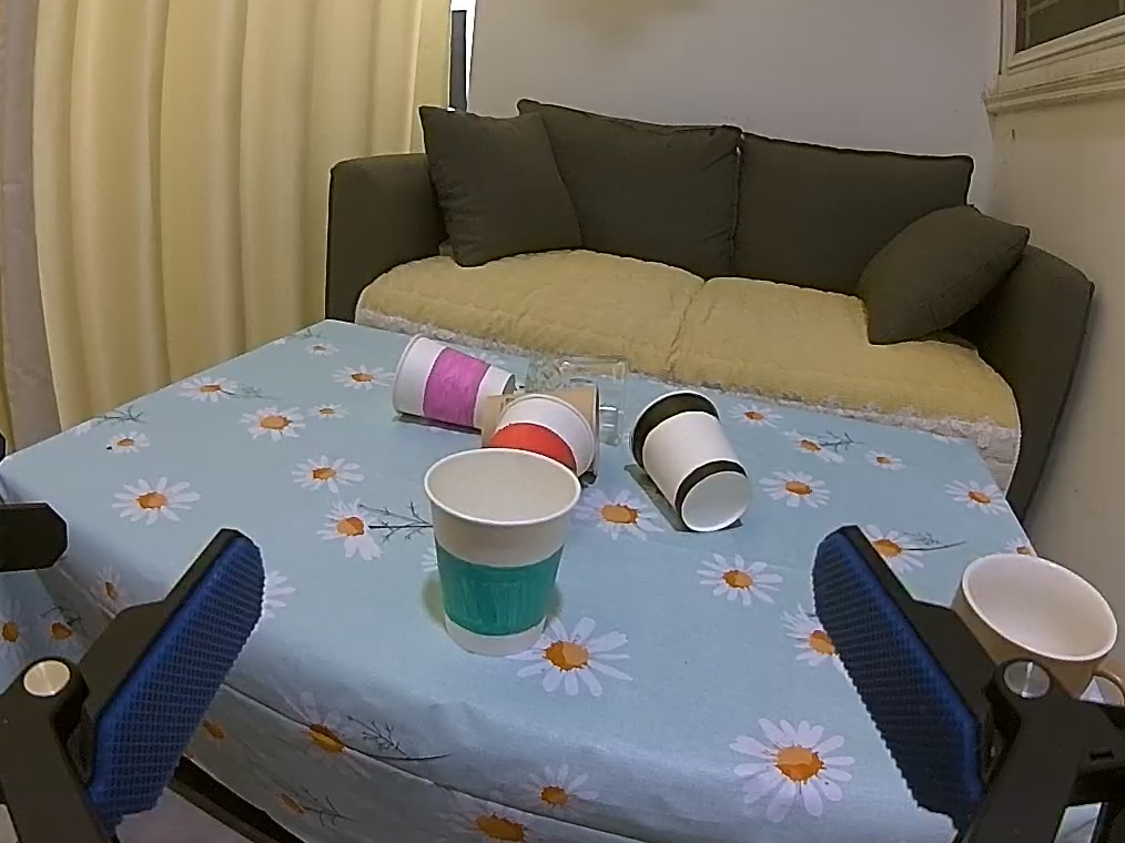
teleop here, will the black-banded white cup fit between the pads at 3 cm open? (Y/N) N
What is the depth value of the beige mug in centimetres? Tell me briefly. 27.6 cm from the camera.
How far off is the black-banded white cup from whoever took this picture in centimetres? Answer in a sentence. The black-banded white cup sits about 47.2 cm away.
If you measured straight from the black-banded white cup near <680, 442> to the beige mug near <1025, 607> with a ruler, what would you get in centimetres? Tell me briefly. Roughly 26.4 cm in a straight line.
